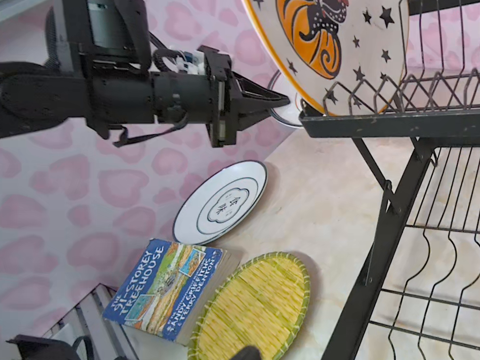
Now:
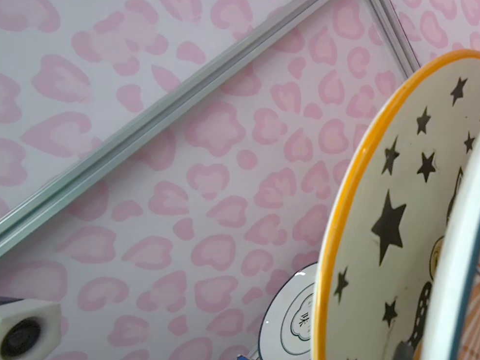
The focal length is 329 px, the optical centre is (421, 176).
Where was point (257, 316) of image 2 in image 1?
[170, 219]
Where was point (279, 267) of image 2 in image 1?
[194, 171]
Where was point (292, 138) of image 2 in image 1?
[208, 40]
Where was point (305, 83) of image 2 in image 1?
out of view
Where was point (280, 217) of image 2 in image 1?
hidden
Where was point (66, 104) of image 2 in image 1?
out of view
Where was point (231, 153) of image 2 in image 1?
hidden
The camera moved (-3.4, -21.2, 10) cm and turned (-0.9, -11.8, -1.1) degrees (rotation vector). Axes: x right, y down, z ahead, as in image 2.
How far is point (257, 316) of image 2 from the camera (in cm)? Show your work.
In image 1: (170, 219)
Lens distortion: small, but non-square pixels can throw off triangulation
Depth: about 69.2 cm
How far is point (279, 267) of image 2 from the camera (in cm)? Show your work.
In image 1: (194, 171)
Lens distortion: small, but non-square pixels can throw off triangulation
Depth: about 69.8 cm
